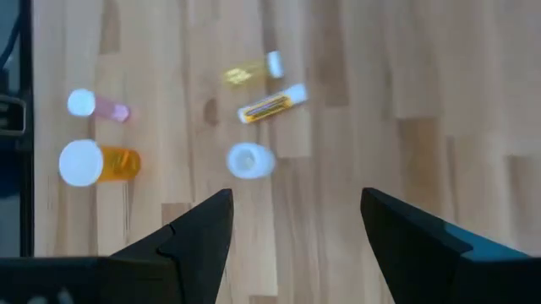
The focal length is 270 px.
The small yellow bottle at (241, 74) lies to the gripper's left.
The straight-line distance between the gripper tips and the round cap at (81, 155) is 25.3 centimeters.
From where the picture was taken, the small yellow bottle at (241, 74) is about 30.3 centimeters away.
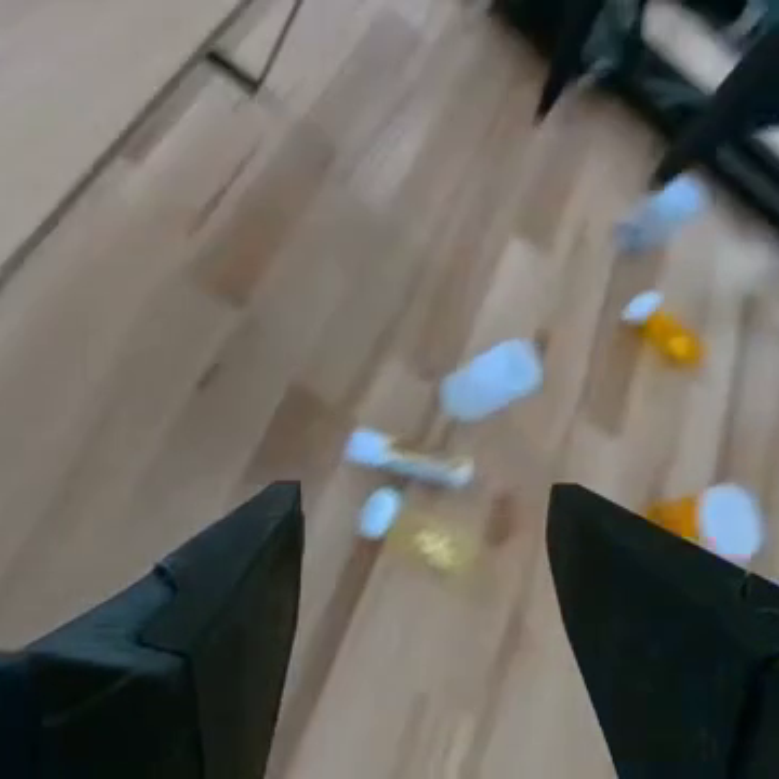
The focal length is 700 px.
The white cap at (728, 507) lies to the gripper's right.
The straight-line distance between the gripper tips and the white bottle at (503, 375) is 28.9 centimeters.
From where the picture was taken, the white cap at (728, 507) is about 42.3 centimeters away.
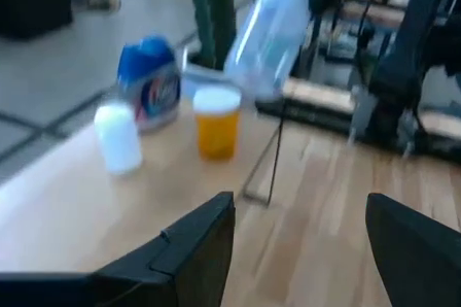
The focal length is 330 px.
The white cap at (216, 101) lies to the gripper's left.
The straight-line distance between the gripper tips and the small white bottle at (115, 127) is 23.4 centimeters.
From where the picture was taken, the white cap at (216, 101) is about 31.7 centimeters away.
